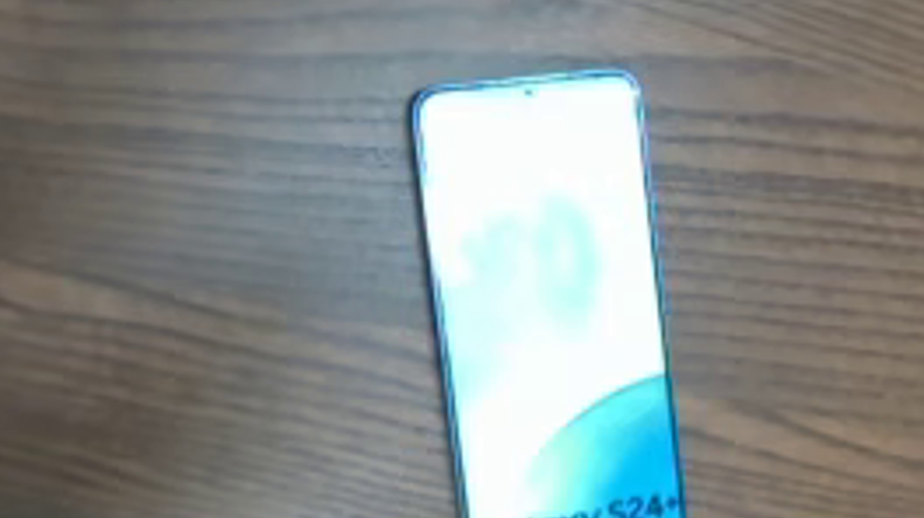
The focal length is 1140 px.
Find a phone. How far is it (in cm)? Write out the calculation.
Pixel: (530, 141)
Endpoints: (438, 335), (664, 310)
Size in the image = √((664 − 438)² + (335 − 310)²) = 227 px
True size ≈ 7.5 cm
Distance from the camera = focal length × true size ÷ size in the image = 1140 × 7.5 ÷ 227 = 37.7 cm
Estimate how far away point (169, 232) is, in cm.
34.0
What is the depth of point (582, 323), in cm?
36.7
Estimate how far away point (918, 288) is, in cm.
41.1
